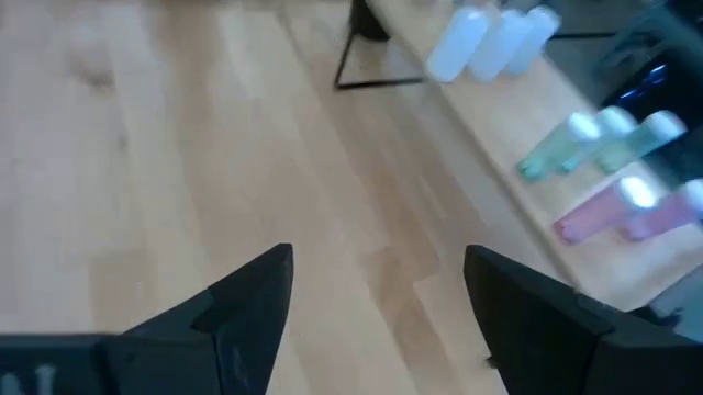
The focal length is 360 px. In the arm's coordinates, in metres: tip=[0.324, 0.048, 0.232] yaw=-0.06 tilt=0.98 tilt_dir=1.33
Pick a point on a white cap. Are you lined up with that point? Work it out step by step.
White cap: at (665, 124)
Going straight down, the gripper lands at: (291, 372)
Error right in the image ≈ 0.283 m
Error up in the image ≈ 0.176 m
Image right, in the arm's axes = (cos(yaw), sin(yaw)) = (cos(-0.06), sin(-0.06)) = (0.998, -0.060)
Image up, in the arm's axes = (-sin(yaw), cos(yaw)) = (0.060, 0.998)
Move = error right × image right + error up × image up = 0.283 × (0.998, -0.060) + 0.176 × (0.060, 0.998) = (0.293, 0.159) m
Target = tip + move = (0.324, 0.048) + (0.293, 0.159) = (0.617, 0.207) m
Length of the move = √(0.293² + 0.159²) = 0.333 m
Lined up (within 0.02 m)? 0.333 ≥ 0.02, so no
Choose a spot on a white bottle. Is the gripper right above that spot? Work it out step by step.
White bottle: at (469, 22)
Going straight down, the gripper lands at: (291, 372)
Error right in the image ≈ 0.104 m
Error up in the image ≈ 0.245 m
Image right, in the arm's axes = (cos(yaw), sin(yaw)) = (cos(-0.06), sin(-0.06)) = (0.998, -0.060)
Image up, in the arm's axes = (-sin(yaw), cos(yaw)) = (0.060, 0.998)
Move = error right × image right + error up × image up = 0.104 × (0.998, -0.060) + 0.245 × (0.060, 0.998) = (0.118, 0.238) m
Target = tip + move = (0.324, 0.048) + (0.118, 0.238) = (0.442, 0.286) m
Length of the move = √(0.118² + 0.238²) = 0.266 m
Lined up (within 0.02 m)? 0.266 ≥ 0.02, so no
